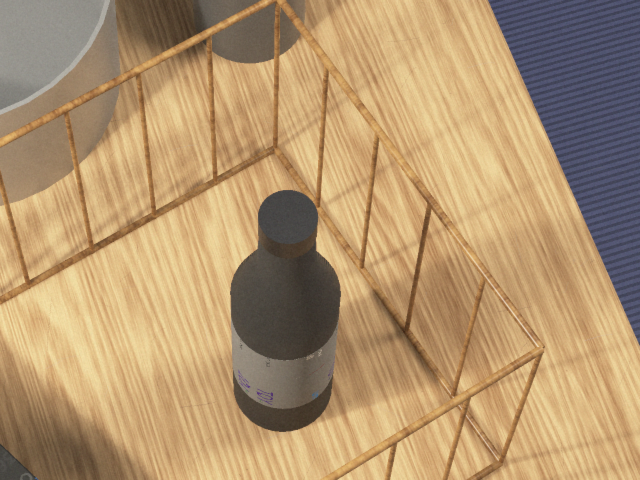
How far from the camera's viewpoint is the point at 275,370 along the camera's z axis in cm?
103.4

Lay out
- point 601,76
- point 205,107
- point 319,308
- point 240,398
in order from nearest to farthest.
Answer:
point 319,308
point 240,398
point 205,107
point 601,76

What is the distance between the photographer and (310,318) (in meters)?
0.990

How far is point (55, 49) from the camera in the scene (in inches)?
48.38

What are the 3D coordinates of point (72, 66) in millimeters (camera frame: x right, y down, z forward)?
(-145, -102, 1095)

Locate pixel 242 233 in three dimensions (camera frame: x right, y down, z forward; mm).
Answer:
(-49, -4, 1179)

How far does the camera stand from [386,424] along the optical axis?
112.7 centimetres

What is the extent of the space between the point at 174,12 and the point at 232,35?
6.3cm

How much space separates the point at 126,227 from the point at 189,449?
0.151m

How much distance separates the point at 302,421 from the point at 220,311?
92 mm

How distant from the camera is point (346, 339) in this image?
1150mm

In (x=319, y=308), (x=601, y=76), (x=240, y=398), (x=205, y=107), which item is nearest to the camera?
(x=319, y=308)

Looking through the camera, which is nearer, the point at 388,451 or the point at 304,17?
the point at 388,451

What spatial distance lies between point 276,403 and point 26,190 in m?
0.225

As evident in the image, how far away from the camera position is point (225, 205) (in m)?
1.188

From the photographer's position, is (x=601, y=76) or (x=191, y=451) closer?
(x=191, y=451)

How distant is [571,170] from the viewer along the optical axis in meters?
2.221

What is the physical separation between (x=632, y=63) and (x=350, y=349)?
4.034 ft

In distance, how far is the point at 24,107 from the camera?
108.7 cm

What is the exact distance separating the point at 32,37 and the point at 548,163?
0.348 meters

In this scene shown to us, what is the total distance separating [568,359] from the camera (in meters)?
1.149

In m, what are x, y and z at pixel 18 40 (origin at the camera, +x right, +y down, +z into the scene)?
(-0.199, -0.131, 1.231)
